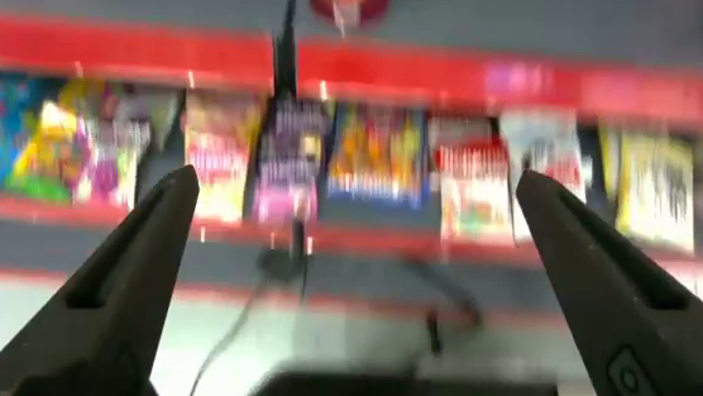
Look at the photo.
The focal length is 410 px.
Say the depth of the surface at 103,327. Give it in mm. Roughly 70 mm from the viewpoint.
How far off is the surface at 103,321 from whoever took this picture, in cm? Roughly 7.1 cm.
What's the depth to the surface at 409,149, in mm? It's 720 mm away.
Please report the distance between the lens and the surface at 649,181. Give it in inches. Depth: 29.5 in.
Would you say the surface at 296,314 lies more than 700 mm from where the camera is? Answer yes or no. Yes.
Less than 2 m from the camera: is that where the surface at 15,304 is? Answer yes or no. Yes.
